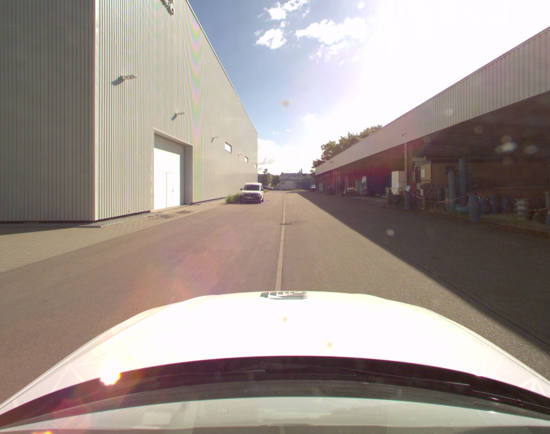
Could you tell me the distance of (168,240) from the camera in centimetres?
809

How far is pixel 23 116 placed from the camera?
1023cm

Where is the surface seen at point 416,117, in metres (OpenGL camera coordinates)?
(7.92, 5.46, -15.21)

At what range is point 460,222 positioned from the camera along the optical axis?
33.0 ft

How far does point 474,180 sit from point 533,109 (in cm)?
445

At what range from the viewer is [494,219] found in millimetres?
9928

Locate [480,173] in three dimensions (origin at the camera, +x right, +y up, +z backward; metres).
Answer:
(13.13, 2.76, -17.75)

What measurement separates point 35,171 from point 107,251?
6734mm

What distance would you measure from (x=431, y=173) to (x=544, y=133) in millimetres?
9056

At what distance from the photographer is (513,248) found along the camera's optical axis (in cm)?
621

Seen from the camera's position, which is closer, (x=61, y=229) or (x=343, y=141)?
(x=61, y=229)

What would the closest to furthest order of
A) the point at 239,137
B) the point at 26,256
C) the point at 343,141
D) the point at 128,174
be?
the point at 26,256 → the point at 128,174 → the point at 239,137 → the point at 343,141

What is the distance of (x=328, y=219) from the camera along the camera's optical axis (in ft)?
41.1

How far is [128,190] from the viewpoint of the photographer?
12611 mm

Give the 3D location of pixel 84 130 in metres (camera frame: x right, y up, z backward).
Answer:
(-6.92, 3.12, -10.22)

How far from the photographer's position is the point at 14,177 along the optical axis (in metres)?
10.5

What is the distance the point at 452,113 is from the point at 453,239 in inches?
297

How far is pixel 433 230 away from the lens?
864cm

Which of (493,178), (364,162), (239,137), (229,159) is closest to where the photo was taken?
(493,178)

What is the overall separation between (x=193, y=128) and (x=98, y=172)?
1143 cm

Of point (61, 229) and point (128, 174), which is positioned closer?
point (61, 229)

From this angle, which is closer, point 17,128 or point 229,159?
point 17,128

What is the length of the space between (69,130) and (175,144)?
9.29 m
